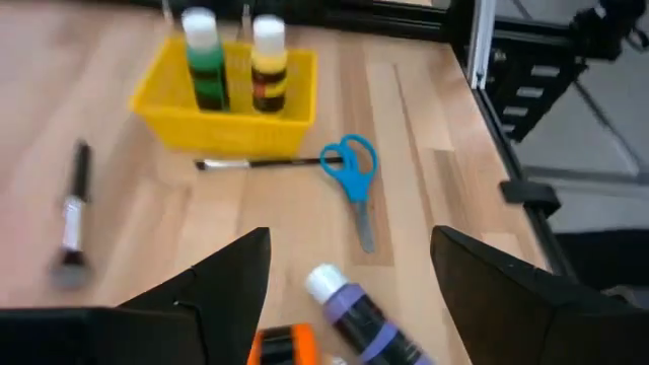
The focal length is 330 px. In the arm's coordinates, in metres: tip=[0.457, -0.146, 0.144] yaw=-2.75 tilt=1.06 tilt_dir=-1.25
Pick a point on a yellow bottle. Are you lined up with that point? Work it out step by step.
Yellow bottle: pixel (269, 65)
Spot straight below the gripper: (317, 345)
Error right in the picture ≈ -0.055 m
Error up in the picture ≈ 0.218 m
Picture right, in the arm's axes = (cos(yaw), sin(yaw)) = (cos(-2.75), sin(-2.75)) = (-0.924, -0.382)
Picture up, in the arm's axes = (-sin(yaw), cos(yaw)) = (0.382, -0.924)
Move = error right × picture right + error up × picture up = -0.055 × (-0.924, -0.382) + 0.218 × (0.382, -0.924) = (0.134, -0.180) m
Goal = tip + move = (0.457, -0.146) + (0.134, -0.180) = (0.591, -0.326) m
Distance to move = √(0.134² + (-0.180)²) = 0.224 m
Lined up (within 0.02 m)? 0.224 ≥ 0.02, so no
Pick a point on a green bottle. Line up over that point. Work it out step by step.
Green bottle: pixel (204, 70)
Spot straight below the gripper: (317, 345)
Error right in the picture ≈ -0.114 m
Error up in the picture ≈ 0.215 m
Picture right, in the arm's axes = (cos(yaw), sin(yaw)) = (cos(-2.75), sin(-2.75)) = (-0.924, -0.382)
Picture up, in the arm's axes = (-sin(yaw), cos(yaw)) = (0.382, -0.924)
Move = error right × picture right + error up × picture up = -0.114 × (-0.924, -0.382) + 0.215 × (0.382, -0.924) = (0.187, -0.155) m
Goal = tip + move = (0.457, -0.146) + (0.187, -0.155) = (0.644, -0.301) m
Distance to move = √(0.187² + (-0.155)²) = 0.243 m
Lined up already (within 0.02 m)? 0.243 ≥ 0.02, so no
